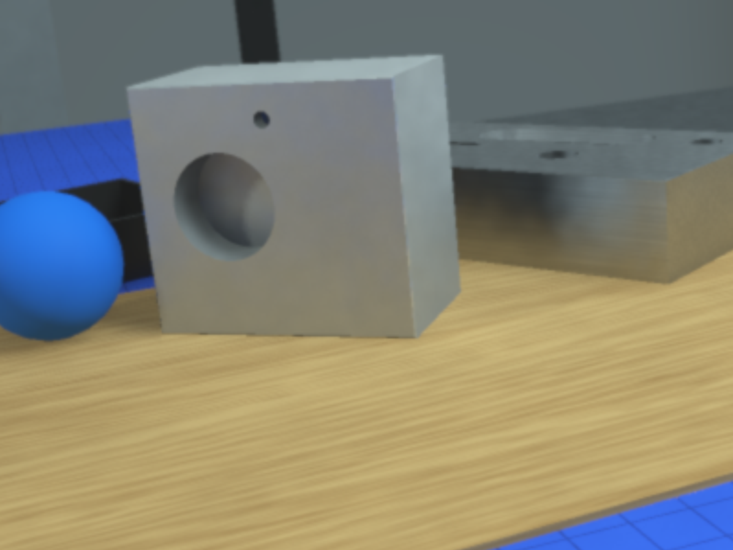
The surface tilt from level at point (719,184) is 90°.
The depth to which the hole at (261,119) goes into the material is 0.6 cm.
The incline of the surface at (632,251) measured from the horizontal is 90°.
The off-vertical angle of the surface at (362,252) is 0°.
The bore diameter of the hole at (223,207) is 3.0 cm.
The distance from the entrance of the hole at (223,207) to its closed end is 1.5 cm.
